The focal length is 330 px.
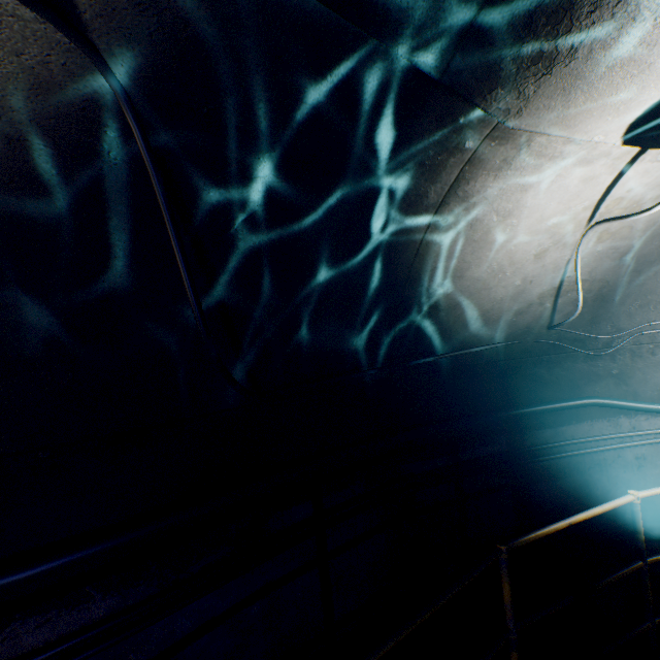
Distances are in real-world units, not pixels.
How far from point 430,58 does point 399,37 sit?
0.18 metres

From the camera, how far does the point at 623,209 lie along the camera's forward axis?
119 inches

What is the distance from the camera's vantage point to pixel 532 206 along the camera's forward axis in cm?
276

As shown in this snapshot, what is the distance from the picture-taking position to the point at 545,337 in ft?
12.8

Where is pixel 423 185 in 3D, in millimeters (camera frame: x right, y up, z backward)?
(634, 984, -2240)

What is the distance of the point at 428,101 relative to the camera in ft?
5.49

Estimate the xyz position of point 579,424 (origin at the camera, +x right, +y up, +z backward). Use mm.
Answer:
(3110, -1178, -4121)

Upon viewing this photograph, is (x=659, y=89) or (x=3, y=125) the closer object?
(x=3, y=125)

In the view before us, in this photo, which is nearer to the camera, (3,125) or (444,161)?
(3,125)

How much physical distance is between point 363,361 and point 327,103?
2130mm

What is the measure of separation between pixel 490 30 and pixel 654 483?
18.2 ft

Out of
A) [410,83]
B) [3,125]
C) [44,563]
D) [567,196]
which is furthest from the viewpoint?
[567,196]

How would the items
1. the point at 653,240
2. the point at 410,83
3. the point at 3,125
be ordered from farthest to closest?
the point at 653,240, the point at 410,83, the point at 3,125

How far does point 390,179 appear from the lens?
6.87 feet

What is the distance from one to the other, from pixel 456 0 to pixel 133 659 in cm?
364

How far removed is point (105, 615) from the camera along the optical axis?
77.4 inches

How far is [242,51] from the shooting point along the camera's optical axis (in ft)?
4.06

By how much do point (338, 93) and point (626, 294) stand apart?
425cm

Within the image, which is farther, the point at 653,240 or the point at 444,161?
the point at 653,240

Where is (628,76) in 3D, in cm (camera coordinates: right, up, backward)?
(139, 118, -154)

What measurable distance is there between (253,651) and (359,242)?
10.5ft

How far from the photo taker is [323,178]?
190 cm

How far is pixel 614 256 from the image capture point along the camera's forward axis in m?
3.51
